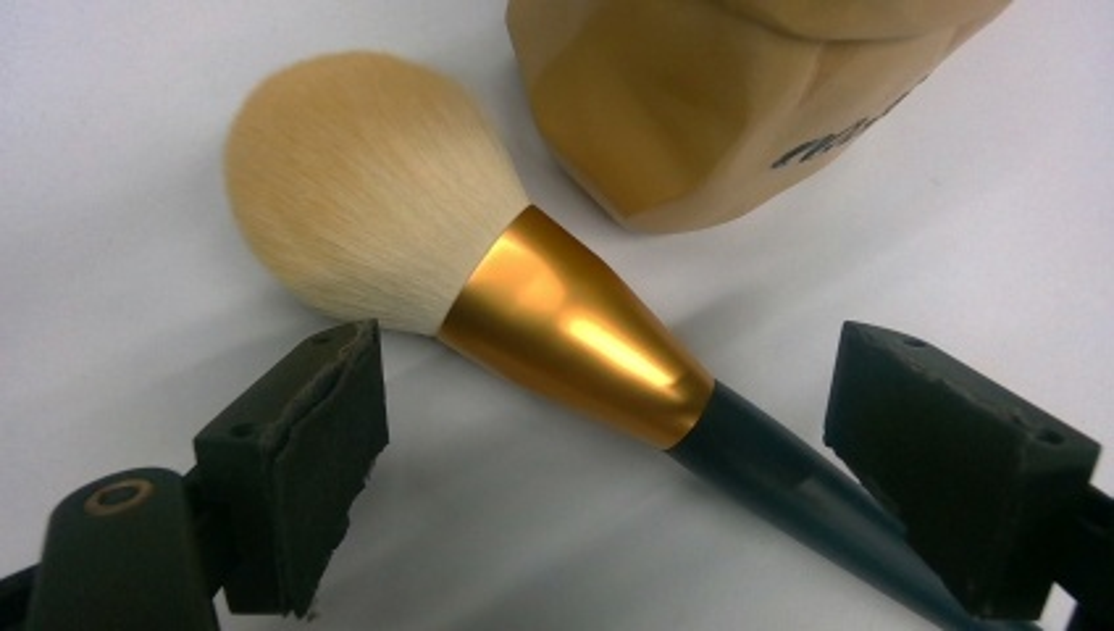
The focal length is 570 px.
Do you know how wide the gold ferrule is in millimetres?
23 mm

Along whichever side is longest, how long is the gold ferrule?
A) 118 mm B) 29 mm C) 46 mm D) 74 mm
C

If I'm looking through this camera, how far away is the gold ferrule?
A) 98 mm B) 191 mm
A

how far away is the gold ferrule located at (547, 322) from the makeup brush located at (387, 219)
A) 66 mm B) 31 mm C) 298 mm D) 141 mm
B

